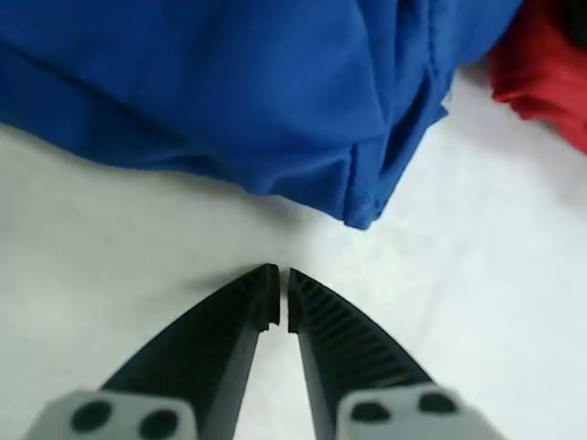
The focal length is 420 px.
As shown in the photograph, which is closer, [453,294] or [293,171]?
[293,171]

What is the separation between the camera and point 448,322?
132 mm

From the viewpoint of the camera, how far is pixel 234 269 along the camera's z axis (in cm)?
12.1

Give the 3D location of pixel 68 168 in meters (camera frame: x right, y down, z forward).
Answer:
(-0.057, -0.012, 0.109)

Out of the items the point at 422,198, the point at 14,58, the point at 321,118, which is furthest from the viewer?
the point at 422,198

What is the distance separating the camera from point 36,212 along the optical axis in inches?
4.37

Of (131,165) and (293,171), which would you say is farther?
(131,165)

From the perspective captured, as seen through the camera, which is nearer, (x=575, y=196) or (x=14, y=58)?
(x=14, y=58)

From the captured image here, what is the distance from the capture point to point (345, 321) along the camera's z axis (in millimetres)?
102

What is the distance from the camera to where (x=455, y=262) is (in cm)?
12.8

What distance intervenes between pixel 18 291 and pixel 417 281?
11.5 centimetres

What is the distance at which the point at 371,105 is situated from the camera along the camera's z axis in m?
0.07

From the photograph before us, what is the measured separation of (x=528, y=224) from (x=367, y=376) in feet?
0.25

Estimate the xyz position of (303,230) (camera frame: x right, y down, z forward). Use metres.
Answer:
(0.004, 0.005, 0.120)

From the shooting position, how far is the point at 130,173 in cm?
11.1

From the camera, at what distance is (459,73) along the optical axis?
11.4 cm

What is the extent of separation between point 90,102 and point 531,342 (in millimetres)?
150

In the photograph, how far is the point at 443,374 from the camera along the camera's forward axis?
0.14 metres

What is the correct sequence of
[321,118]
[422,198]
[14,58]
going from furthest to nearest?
[422,198]
[14,58]
[321,118]

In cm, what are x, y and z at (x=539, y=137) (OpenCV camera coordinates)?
(7.3, -2.2, 12.1)

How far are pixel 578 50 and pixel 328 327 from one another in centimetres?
8.5

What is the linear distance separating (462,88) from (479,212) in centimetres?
3.6

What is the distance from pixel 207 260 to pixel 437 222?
2.69 inches
